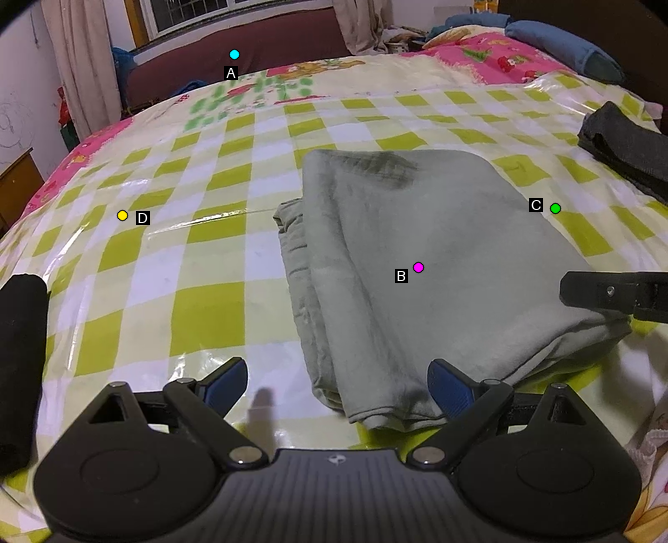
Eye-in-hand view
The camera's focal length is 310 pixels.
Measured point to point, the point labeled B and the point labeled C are 7.2 in apart.
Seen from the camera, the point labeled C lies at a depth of 9.3 in.
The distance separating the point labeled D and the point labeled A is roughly 74.3 in.
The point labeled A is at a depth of 58.6 in.
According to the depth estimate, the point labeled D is 12.1 in from the camera.
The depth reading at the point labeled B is 6.9 in.
